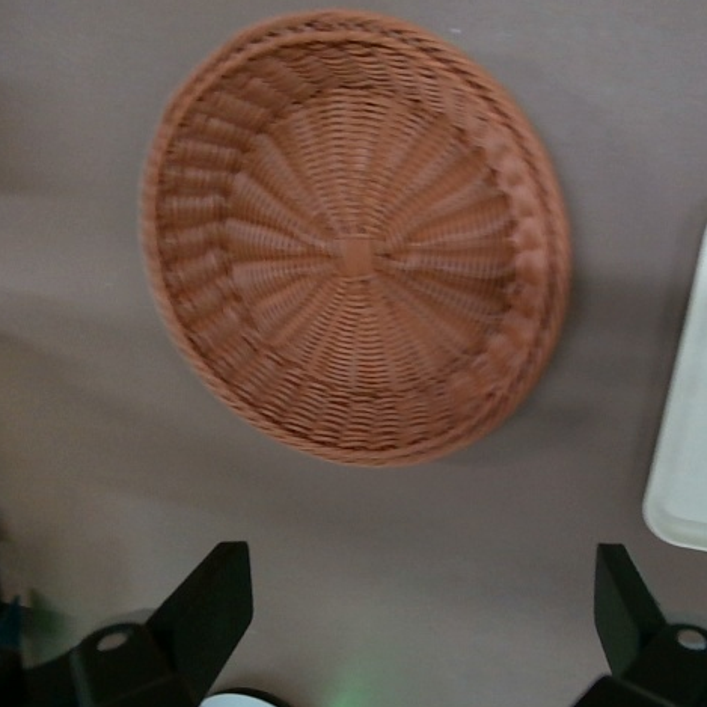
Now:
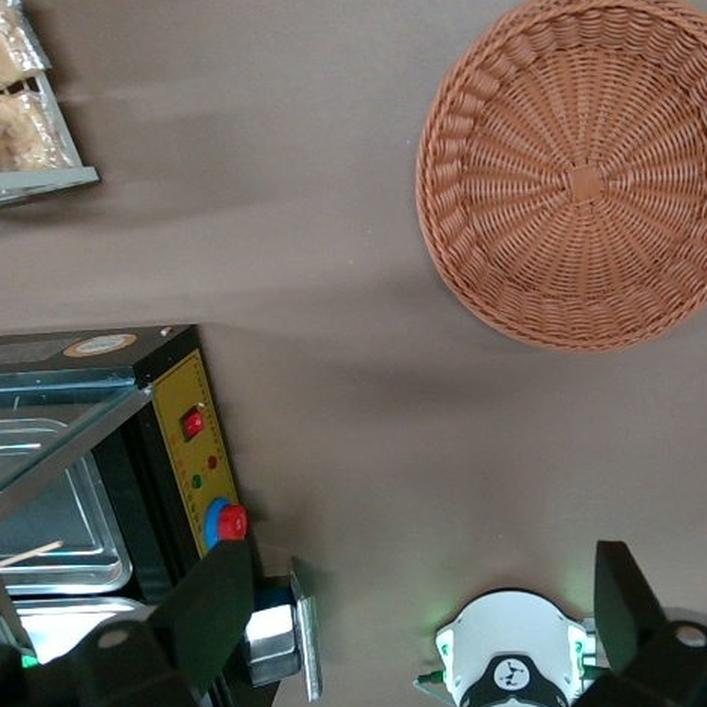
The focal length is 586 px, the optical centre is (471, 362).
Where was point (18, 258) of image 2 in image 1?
out of view
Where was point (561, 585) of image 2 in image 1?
[320, 704]
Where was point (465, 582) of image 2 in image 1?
hidden
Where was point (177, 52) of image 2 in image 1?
out of view
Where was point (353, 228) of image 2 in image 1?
[112, 245]
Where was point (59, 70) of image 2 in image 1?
out of view
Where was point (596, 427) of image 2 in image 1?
[366, 542]
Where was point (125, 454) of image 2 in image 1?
out of view
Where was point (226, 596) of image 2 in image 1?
on the gripper
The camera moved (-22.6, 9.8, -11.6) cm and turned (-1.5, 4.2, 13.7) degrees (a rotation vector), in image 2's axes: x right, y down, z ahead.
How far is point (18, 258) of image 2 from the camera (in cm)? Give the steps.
Same point in image 1: out of view, so can't triangulate
Depth by eye ≈ 58.2 cm
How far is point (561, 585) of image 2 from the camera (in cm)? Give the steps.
Same point in image 1: (320, 704)
Lens distortion: small
Without the rotation = (320, 704) rotated by (1.5, -4.2, -13.7) degrees = (361, 720)
Parallax in x = 361 - 561 = -200 px
Pixels from centre = 361 - 471 = -110 px
Depth = (focal length * move right - pixels from centre * move ahead) / parallax = (586 * (-22.6) - (-110) * (-11.6)) / (-200) = (-13243.6 - 1276) / (-200) = -14519.6 / (-200) = 72.6 cm
